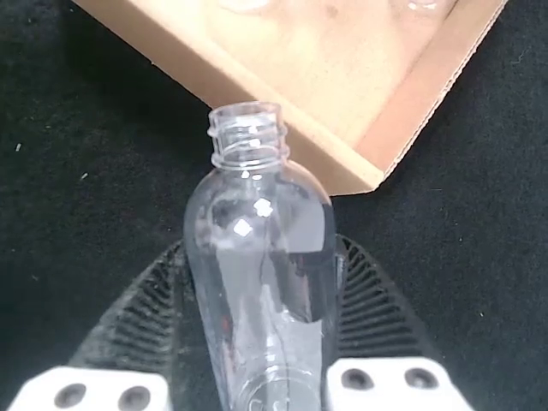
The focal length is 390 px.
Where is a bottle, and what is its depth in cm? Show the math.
Position in the image: (259, 224)
Edge pixels: (189, 258), (334, 255)
Size in the image = sqrt((334 - 189)^2 + (258 - 255)^2) = 145 px
Actual size ≈ 4.2 cm
Distance from the camera = focal length * actual size / size in the image = 390 * 4.2 / 145 = 11.3 cm
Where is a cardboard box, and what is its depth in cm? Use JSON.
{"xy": [358, 72], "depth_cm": 19.7}
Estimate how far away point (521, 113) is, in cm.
21.3
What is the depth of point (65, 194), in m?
0.172
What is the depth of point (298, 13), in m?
0.194
